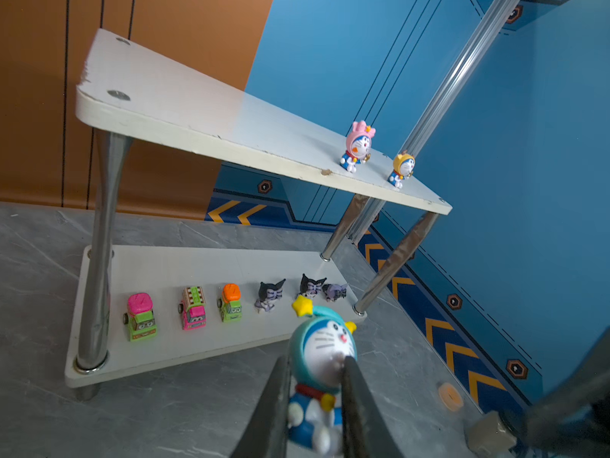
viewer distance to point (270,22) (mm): 492
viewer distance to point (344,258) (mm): 849
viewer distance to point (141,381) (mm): 365
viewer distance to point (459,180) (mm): 766
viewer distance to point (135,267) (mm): 413
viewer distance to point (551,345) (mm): 580
